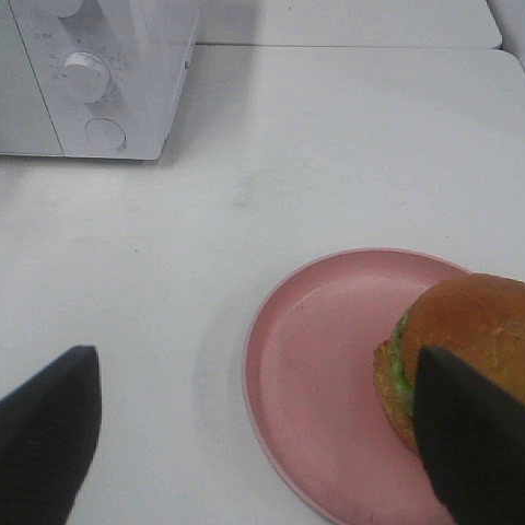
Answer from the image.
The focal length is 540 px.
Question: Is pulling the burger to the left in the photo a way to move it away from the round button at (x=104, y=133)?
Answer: no

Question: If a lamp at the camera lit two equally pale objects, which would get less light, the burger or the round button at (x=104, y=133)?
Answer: the round button

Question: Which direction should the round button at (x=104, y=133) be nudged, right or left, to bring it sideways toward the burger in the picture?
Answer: right

